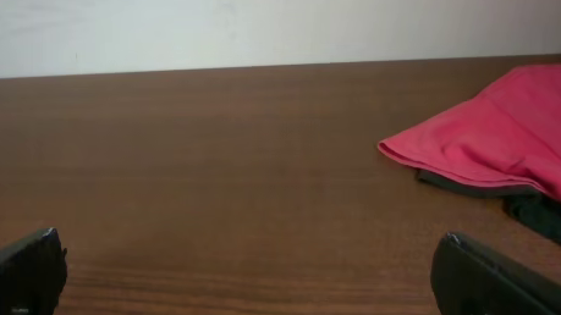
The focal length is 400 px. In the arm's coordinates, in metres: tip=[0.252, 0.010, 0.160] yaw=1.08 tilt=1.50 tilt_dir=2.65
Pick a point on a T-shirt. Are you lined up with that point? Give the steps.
T-shirt: at (545, 136)
Where the gripper would land if it went straight down: below the image
Error right in the image: about 0.267 m
Error up in the image: about 0.247 m
Image right, in the arm's axes = (cos(yaw), sin(yaw)) = (cos(1.08), sin(1.08)) = (0.471, 0.882)
Image up, in the arm's axes = (-sin(yaw), cos(yaw)) = (-0.882, 0.471)
Move = error right * image right + error up * image up = 0.267 * (0.471, 0.882) + 0.247 * (-0.882, 0.471) = (-0.092, 0.352) m
Goal = tip + move = (0.252, 0.010) + (-0.092, 0.352) = (0.160, 0.362) m
Length of the move = sqrt((-0.092)^2 + 0.352^2) = 0.364 m
Lined up (within 0.02 m)? 0.364 >= 0.02, so no
